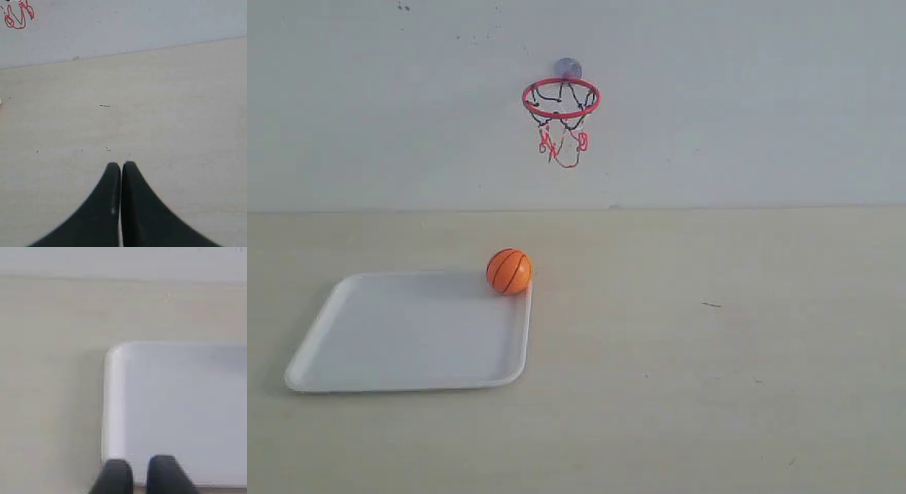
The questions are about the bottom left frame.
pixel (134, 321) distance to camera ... 58.3 centimetres
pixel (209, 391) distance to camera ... 46.7 centimetres
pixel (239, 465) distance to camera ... 38.9 centimetres
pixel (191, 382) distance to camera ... 47.9 centimetres
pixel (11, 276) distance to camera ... 67.9 centimetres
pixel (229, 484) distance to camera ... 37.2 centimetres
